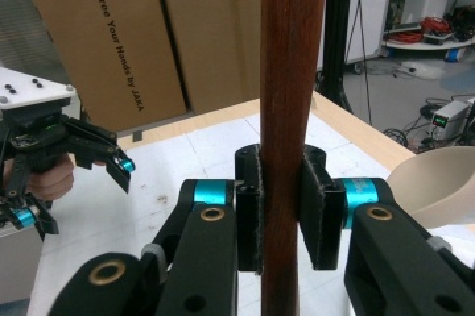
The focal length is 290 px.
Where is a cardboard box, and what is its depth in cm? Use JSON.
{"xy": [107, 32], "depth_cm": 161.1}
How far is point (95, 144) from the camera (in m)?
0.322
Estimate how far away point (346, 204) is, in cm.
7.6
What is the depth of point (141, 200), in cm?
44.7
